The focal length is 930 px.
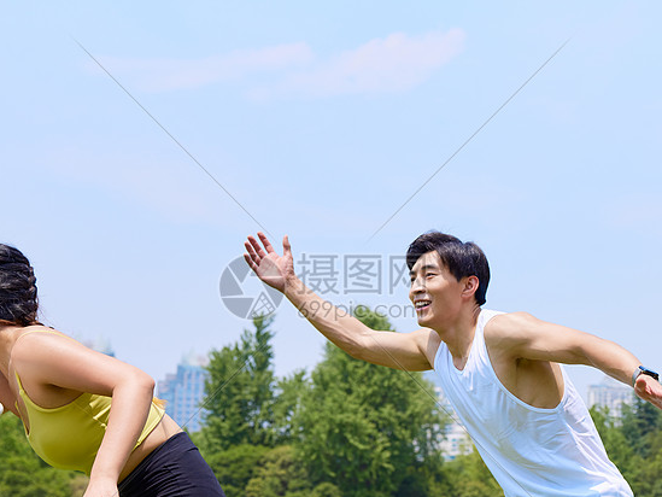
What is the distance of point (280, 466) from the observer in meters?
48.5

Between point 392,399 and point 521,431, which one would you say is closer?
point 521,431

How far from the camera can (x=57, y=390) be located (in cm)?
350

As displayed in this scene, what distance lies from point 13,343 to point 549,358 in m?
2.62

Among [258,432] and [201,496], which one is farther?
[258,432]

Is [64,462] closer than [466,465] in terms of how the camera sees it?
Yes

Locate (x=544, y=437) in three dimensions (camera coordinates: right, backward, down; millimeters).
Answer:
(1150, -4965, 1018)

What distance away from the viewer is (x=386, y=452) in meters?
46.4

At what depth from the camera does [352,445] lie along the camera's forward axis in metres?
46.7

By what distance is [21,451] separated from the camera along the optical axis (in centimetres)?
4683

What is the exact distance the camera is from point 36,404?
355 centimetres

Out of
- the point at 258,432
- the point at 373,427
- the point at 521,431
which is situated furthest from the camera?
the point at 258,432

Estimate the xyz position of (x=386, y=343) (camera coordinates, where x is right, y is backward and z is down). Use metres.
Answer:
(0.35, -5.80, 0.60)

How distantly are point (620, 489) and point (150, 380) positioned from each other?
2.94 meters

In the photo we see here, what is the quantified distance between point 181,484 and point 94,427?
40cm

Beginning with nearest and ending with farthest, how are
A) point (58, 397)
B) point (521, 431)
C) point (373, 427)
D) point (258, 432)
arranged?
point (58, 397) → point (521, 431) → point (373, 427) → point (258, 432)

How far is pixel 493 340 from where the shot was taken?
4.98 metres

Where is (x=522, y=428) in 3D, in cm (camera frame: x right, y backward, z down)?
(104, -498, 98)

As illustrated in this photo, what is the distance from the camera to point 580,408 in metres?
5.03

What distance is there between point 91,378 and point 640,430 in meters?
68.9

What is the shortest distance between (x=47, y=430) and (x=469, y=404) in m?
2.45

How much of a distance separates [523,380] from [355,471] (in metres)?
43.2

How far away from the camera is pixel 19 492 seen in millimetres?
37706
